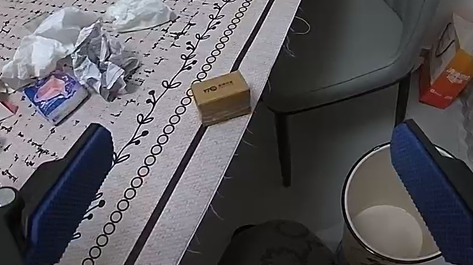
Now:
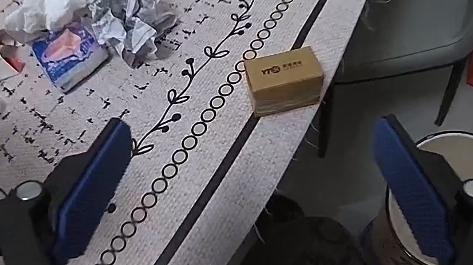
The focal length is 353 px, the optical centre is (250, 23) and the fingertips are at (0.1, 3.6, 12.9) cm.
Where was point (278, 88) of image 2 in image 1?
[216, 101]
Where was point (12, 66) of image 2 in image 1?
[8, 108]
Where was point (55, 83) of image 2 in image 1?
[47, 117]
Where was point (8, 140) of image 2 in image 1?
[11, 165]
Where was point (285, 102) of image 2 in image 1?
[223, 112]
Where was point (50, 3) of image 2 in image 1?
[36, 55]
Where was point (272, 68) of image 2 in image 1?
[211, 87]
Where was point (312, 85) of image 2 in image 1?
[242, 98]
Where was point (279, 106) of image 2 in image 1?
[219, 116]
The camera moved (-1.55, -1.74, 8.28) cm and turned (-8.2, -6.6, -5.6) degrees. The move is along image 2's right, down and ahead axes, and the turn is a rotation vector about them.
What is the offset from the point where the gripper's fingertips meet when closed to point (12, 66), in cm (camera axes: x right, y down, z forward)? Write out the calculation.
Same point in image 1: (8, 108)
Lens distortion: too large to triangulate
Depth by eye: about 27.6 cm
Right of the camera: about -22.5 cm
Down from the camera: about 4.1 cm
From the fingertips = (right, down, depth) - fingertips = (-22.5, 4.1, 27.6) - (0.1, 3.6, 12.9) = (-22.6, 0.5, 14.7) cm
Is that point where the fingertips would close? no
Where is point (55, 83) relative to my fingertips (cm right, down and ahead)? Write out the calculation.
Same point in image 1: (47, 117)
Lens distortion: too large to triangulate
Depth by eye: about 24.4 cm
Right of the camera: about -15.4 cm
Down from the camera: about 4.7 cm
From the fingertips = (right, down, depth) - fingertips = (-15.4, 4.7, 24.4) - (0.1, 3.6, 12.9) = (-15.5, 1.1, 11.5) cm
Is that point where the fingertips would close? no
